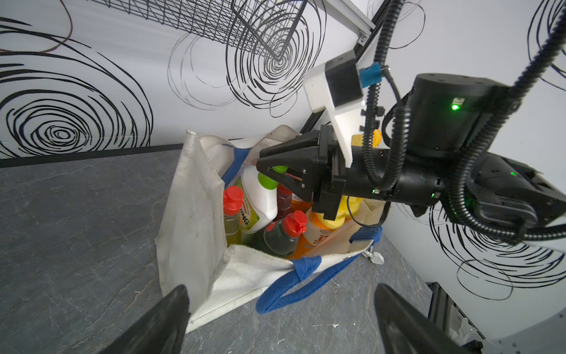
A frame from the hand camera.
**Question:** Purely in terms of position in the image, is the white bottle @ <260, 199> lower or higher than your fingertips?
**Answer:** The white bottle @ <260, 199> is higher in the image.

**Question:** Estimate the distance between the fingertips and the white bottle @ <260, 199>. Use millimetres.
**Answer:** Something like 178 millimetres.

